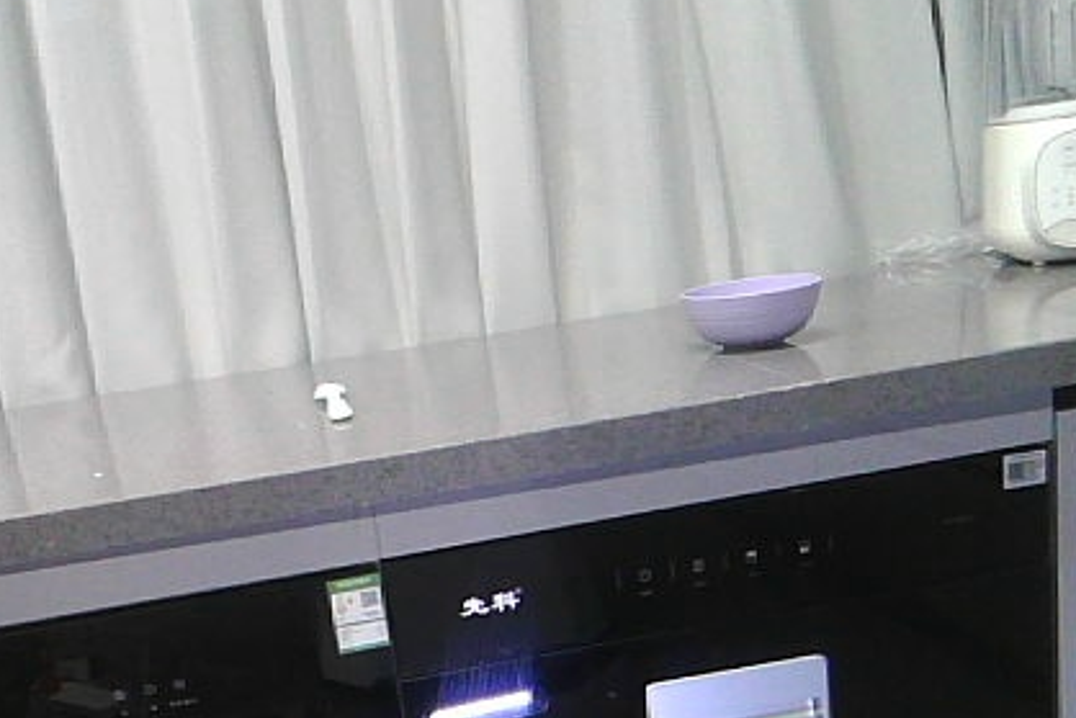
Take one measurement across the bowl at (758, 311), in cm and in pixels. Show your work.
Real size ≈ 11.7 cm
Endpoints: (691, 319), (813, 305)
Apparent size = sqrt((813 - 691)^2 + (319 - 305)^2) = 123 px
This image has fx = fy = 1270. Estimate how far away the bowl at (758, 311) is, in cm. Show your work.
Distance from the camera = focal length * real size / apparent size = 1270 * 11.7 / 123 = 120.8 cm
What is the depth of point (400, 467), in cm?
100.1
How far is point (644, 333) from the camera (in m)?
1.481
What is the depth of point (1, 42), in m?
1.495
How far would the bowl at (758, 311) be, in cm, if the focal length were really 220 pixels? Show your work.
Distance from the camera = focal length * real size / apparent size = 220 * 11.7 / 123 = 20.9 cm
